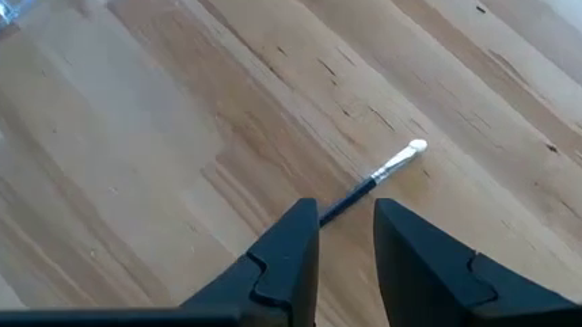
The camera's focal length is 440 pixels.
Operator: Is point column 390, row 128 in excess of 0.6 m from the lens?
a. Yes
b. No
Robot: b. No
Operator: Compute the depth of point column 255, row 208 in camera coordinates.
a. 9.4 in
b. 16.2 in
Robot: a. 9.4 in
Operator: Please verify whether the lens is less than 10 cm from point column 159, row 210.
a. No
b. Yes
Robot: a. No
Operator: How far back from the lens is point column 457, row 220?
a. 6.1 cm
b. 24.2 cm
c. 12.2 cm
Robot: b. 24.2 cm
